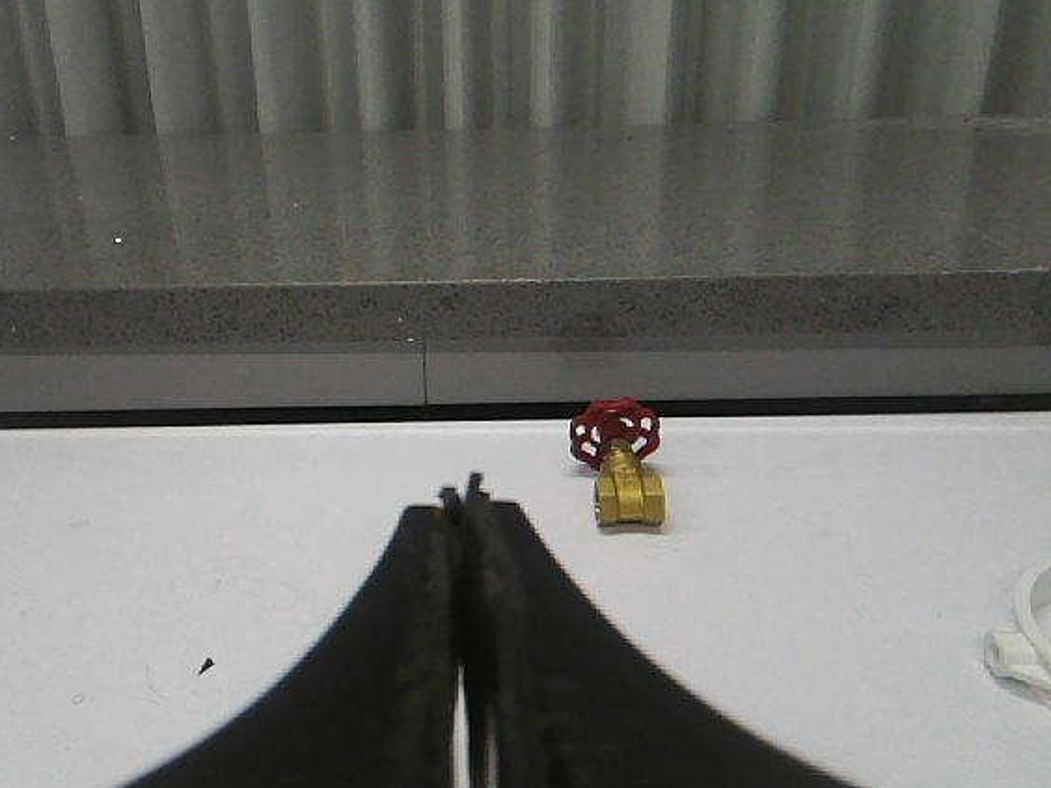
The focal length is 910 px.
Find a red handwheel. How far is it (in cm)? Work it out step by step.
Position in the image: (623, 418)
Edges: (571, 438), (658, 427)
Size in pixels = sqrt((658 - 571)^2 + (438 - 427)^2) = 88 px
Physical size ≈ 5.0 cm
Depth = focal length * physical size / size in pixels = 910 * 5.0 / 88 = 51.7 cm
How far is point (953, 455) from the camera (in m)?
0.539
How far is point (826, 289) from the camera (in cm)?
55.4
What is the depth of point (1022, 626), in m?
0.374
